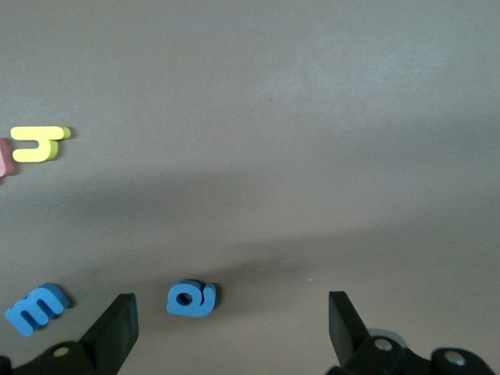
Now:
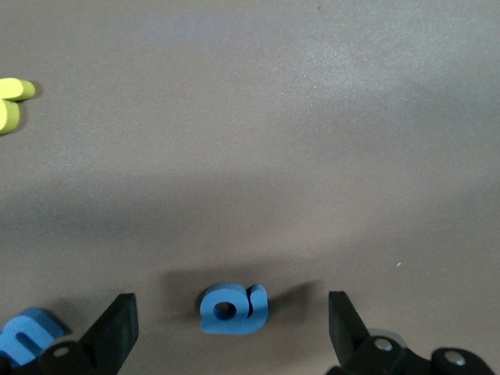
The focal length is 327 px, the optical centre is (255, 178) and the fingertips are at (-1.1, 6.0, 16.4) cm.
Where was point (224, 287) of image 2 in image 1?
[186, 282]
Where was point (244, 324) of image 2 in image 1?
[197, 310]
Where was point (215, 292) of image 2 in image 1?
[180, 285]
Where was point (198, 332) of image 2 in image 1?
[164, 312]
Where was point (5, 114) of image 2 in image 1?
[49, 149]
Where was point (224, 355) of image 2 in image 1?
[181, 330]
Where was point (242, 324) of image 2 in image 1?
[196, 309]
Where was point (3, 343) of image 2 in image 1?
[27, 305]
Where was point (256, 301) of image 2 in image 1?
[207, 295]
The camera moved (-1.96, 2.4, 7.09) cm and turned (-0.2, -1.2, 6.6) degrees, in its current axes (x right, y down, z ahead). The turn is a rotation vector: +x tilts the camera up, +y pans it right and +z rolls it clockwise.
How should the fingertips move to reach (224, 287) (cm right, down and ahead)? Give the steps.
Match in image 1: (186, 282)
Lens distortion: small
Corrected for the turn = (186, 282) rotated by (0.2, 1.2, -6.6) degrees = (205, 287)
Shift in x = 205 - 224 = -19 px
Pixels from centre = 205 - 255 = -50 px
Depth = (focal length * move right - pixels from centre * move ahead) / shift = (327 * (-1.96) - (-50) * 7.09) / (-19) = (-640.92 - (-354.5)) / (-19) = -286.42 / (-19) = 15.1 cm
Right of the camera = (x - centre x) * depth / focal length = (224 - 255) * 15.1 / 327 = -1.4 cm
Down from the camera = (y - centre y) * depth / focal length = (287 - 178) * 15.1 / 327 = 5.0 cm
Offset = (right, down, depth) - fingertips = (-1.4, 5.0, 15.1) - (-1.1, 6.0, 16.4) = (-0.3, -1.0, -1.3) cm
Would the fingertips close on that exact spot? maybe
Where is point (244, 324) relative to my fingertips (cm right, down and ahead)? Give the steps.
Match in image 1: (197, 310)
Lens distortion: small
Corrected for the turn = (197, 310) rotated by (0.2, 1.2, -6.6) degrees = (219, 314)
Shift in x = 219 - 244 = -25 px
Pixels from centre = 219 - 255 = -36 px
Depth = (focal length * move right - pixels from centre * move ahead) / shift = (327 * (-1.96) - (-36) * 7.09) / (-25) = (-640.92 - (-255.24)) / (-25) = -385.68 / (-25) = 15.4 cm
Right of the camera = (x - centre x) * depth / focal length = (244 - 255) * 15.4 / 327 = -0.5 cm
Down from the camera = (y - centre y) * depth / focal length = (324 - 178) * 15.4 / 327 = 6.9 cm
Offset = (right, down, depth) - fingertips = (-0.5, 6.9, 15.4) - (-1.1, 6.0, 16.4) = (0.6, 0.9, -1.0) cm
Would the fingertips close on that exact spot? yes
